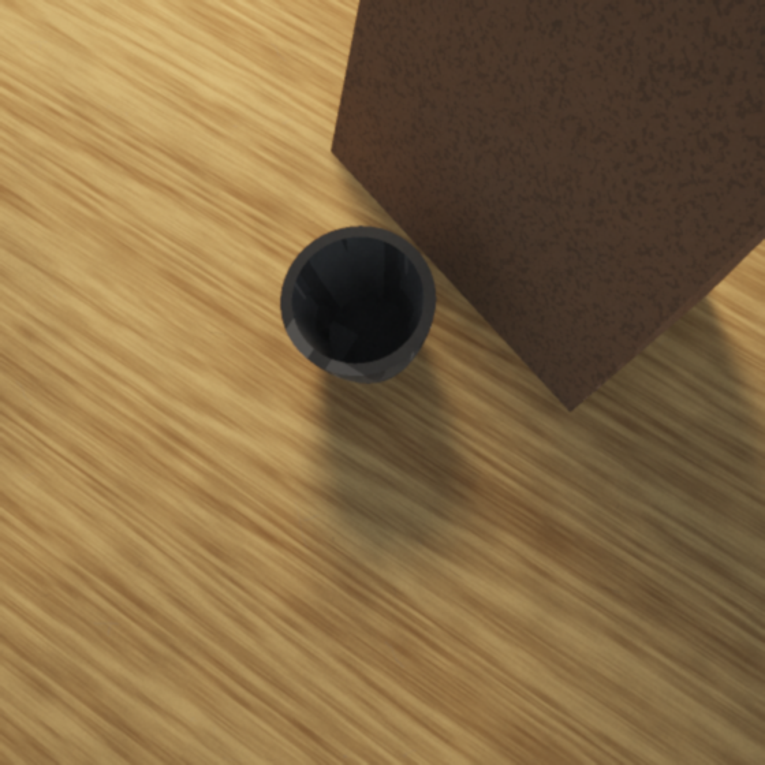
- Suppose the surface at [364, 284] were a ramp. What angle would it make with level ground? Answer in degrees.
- 79°
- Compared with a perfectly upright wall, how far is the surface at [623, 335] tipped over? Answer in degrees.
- 19°
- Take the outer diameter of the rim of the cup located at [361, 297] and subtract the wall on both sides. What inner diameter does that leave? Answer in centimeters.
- 3.8 cm
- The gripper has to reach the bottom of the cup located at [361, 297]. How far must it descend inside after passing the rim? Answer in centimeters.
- 3.8 cm
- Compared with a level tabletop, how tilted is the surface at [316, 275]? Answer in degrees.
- 82°
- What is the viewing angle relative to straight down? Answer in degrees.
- 13°
